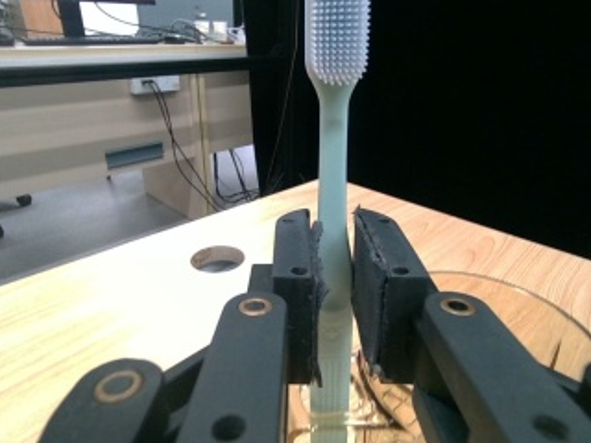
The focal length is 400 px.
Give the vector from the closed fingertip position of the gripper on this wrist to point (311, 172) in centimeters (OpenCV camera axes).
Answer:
(4.4, -17.4, 125.4)

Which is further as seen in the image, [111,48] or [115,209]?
[115,209]

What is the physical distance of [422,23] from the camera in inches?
35.80

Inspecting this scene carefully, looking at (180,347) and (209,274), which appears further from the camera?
(209,274)

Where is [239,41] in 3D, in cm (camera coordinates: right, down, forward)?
(-22.9, -72.9, 161.7)

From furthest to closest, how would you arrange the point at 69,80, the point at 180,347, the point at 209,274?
1. the point at 69,80
2. the point at 209,274
3. the point at 180,347

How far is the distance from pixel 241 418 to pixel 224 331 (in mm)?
18

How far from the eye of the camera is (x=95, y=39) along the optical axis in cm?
138.7

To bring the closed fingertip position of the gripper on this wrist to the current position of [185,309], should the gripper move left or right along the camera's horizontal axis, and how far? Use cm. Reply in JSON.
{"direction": "left", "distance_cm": 9.2}

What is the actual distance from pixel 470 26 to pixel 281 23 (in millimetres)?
623

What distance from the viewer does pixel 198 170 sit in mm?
1649

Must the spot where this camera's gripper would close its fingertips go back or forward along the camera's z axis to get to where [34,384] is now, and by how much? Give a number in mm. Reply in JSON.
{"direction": "forward", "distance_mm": 122}

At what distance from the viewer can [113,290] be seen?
322mm

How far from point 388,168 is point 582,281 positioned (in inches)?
29.94

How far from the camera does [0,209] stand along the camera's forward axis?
1.867m

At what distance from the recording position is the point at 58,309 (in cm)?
30.0

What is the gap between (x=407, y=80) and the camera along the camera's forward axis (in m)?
0.968

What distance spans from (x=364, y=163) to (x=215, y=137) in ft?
2.483

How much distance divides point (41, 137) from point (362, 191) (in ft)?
3.682

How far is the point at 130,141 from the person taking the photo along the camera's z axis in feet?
4.610

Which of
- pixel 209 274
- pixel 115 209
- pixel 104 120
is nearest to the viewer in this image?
pixel 209 274

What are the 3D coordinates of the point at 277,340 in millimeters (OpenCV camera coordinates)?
(-3, 19, 62)

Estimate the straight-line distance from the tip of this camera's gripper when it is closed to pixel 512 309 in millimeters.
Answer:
95

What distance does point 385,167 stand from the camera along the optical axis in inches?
42.72

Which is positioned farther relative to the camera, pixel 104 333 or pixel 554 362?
pixel 104 333

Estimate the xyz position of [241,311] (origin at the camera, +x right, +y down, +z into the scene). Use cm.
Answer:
(-1.0, 1.6, 7.0)
